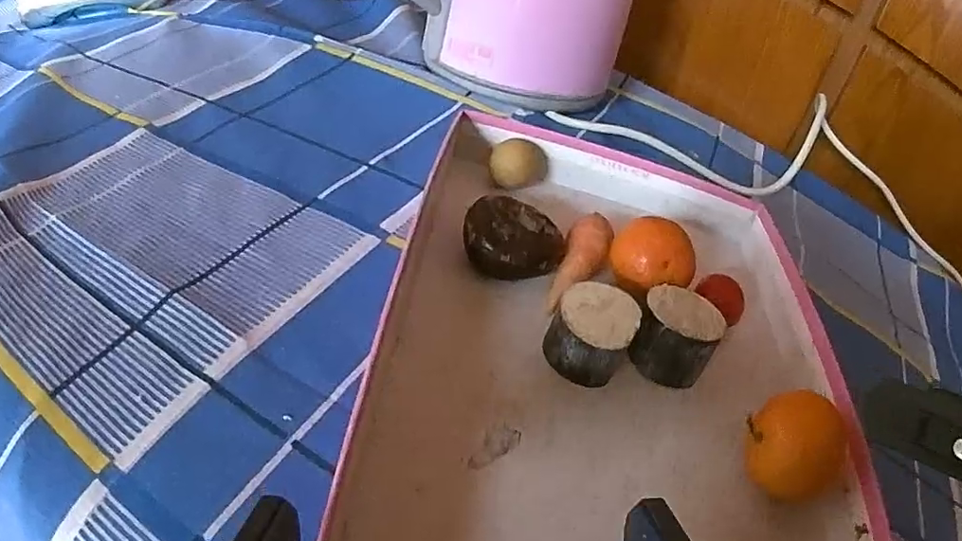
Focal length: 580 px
> Set the gripper width for the dark wrinkled fruit at (509, 239): how wide is it, in mm? Roughly is fine.
43 mm.
> Need to know the nearer one: the small red fruit at (719, 290) or the pale round fruit at (519, 161).
The small red fruit.
> Give the 3D distance separating the small carrot at (588, 243) and the dark wrinkled fruit at (509, 239). (Unit: mm) Roughly is fine.
39 mm.
